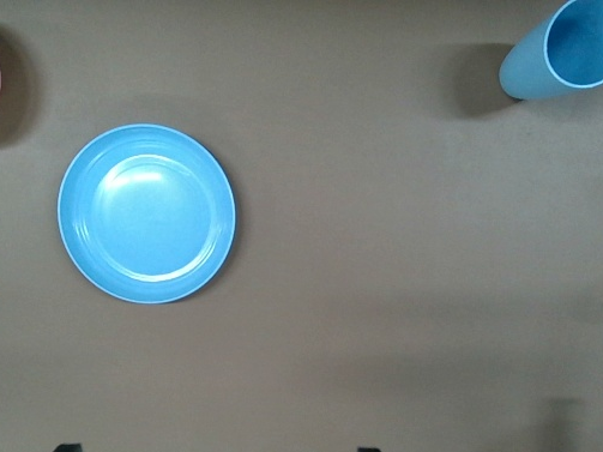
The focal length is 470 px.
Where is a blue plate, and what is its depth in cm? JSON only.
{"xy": [146, 210], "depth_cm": 53.7}
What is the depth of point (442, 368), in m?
0.57
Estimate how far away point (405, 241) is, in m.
0.54
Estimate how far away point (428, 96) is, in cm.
51.6
